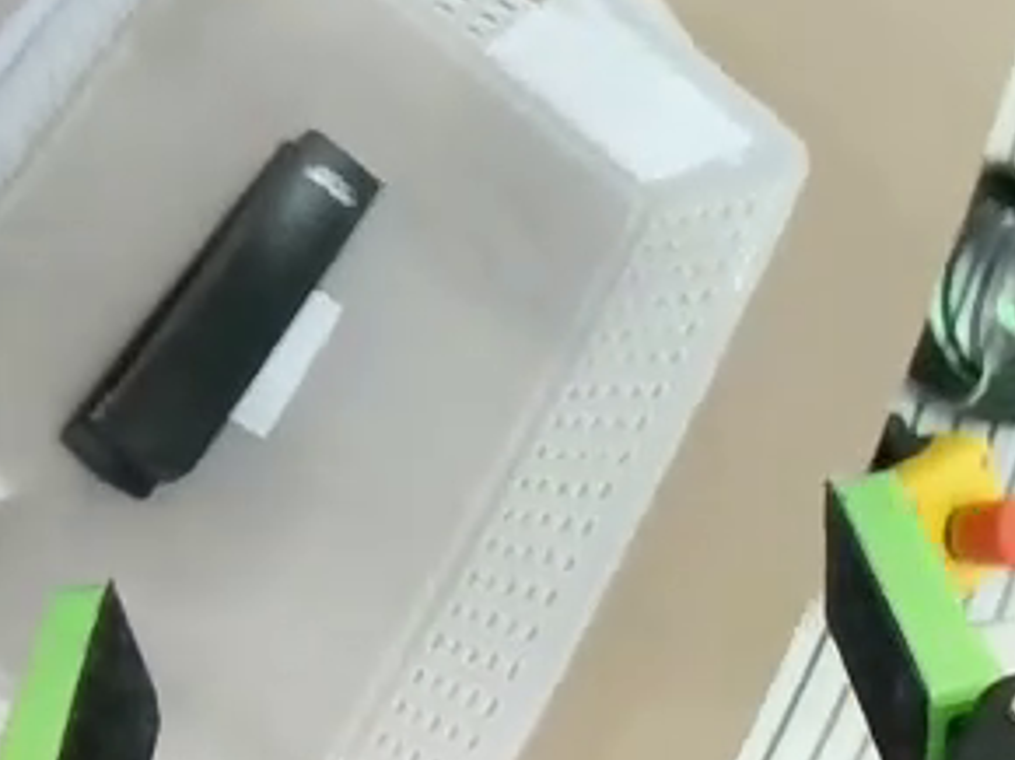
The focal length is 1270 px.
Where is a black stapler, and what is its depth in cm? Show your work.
Pixel: (218, 313)
Edge pixels: (178, 280), (272, 353)
Span in the image = √((272 − 178)² + (353 − 280)²) = 119 px
True span ≈ 3.3 cm
Depth = focal length × true span ÷ span in the image = 1270 × 3.3 ÷ 119 = 35.2 cm
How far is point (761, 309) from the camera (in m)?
0.479
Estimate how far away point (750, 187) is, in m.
0.415
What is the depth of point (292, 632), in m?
0.381
